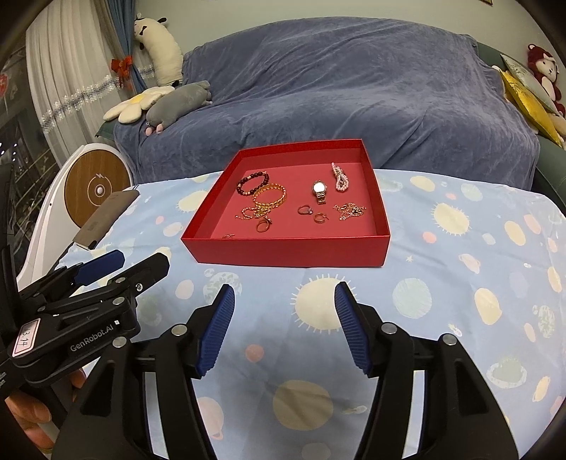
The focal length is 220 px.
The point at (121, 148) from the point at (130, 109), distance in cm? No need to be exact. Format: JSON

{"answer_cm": 24}

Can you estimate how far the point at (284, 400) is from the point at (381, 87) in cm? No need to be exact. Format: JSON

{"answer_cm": 114}

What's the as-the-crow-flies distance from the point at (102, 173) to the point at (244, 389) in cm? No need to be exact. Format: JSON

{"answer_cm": 123}

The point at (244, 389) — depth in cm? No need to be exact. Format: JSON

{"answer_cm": 16}

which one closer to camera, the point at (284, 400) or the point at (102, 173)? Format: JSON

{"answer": "point at (284, 400)"}

